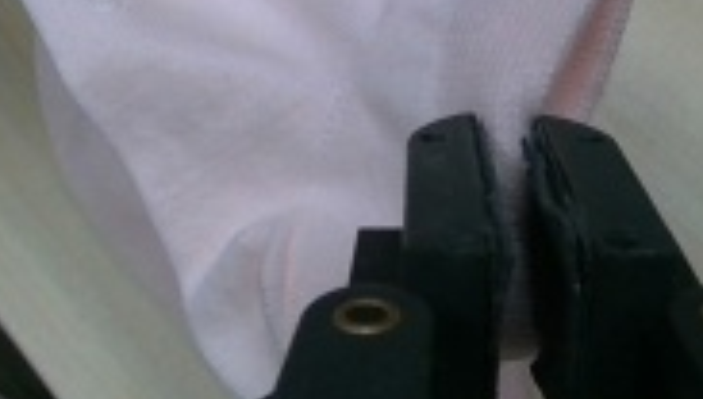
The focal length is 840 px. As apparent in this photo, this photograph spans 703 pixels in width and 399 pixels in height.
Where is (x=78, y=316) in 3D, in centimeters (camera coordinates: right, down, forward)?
(-6.9, 2.9, 22.4)

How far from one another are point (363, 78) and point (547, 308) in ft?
0.151

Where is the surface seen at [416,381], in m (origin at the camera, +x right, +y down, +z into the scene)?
(0.005, 0.014, 0.063)

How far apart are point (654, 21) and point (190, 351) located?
0.148 metres

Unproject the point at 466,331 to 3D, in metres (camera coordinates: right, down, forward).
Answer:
(0.011, 0.012, 0.078)

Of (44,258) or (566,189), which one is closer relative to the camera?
(566,189)

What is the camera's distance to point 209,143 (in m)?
0.124

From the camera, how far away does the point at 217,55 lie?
0.434ft

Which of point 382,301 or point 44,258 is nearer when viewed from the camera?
point 382,301

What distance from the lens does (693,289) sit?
73mm

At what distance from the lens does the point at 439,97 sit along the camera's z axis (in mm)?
106

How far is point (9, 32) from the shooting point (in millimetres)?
259

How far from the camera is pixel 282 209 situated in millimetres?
116

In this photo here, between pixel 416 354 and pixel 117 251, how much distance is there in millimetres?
174

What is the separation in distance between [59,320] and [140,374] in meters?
0.027

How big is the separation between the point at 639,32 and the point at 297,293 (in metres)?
0.149

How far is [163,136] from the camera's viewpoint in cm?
12.8

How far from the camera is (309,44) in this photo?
126mm

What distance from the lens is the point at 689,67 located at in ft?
0.688

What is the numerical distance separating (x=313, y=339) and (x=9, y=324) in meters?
0.181
